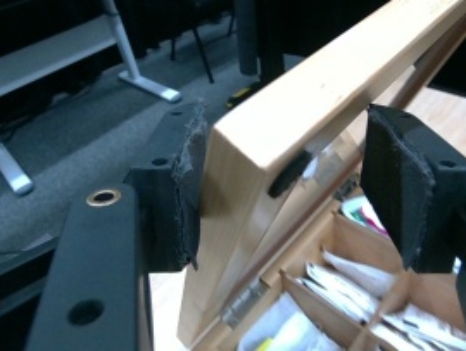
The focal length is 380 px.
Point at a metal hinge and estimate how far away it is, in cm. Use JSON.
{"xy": [237, 312], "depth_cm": 25.5}
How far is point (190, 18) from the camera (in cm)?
185.9
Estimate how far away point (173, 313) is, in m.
0.34
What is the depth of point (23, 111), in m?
1.92
